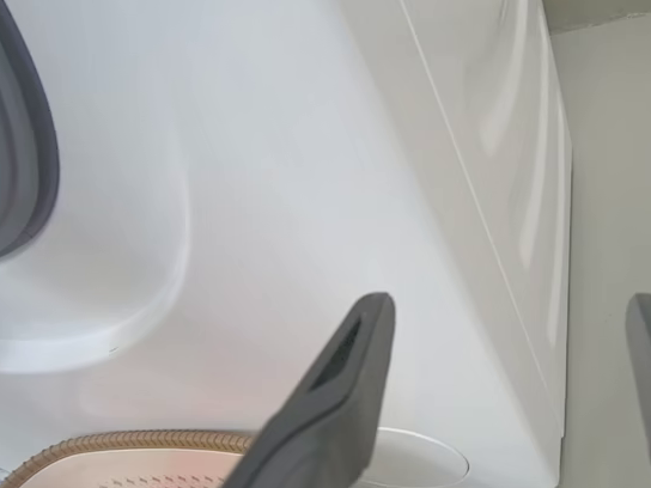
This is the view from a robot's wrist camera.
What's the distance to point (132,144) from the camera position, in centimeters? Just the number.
29.0
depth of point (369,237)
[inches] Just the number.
10.3
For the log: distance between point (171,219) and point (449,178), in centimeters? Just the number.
13.3
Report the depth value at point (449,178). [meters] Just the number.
0.262
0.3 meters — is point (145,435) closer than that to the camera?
no
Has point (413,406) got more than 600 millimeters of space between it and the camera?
no
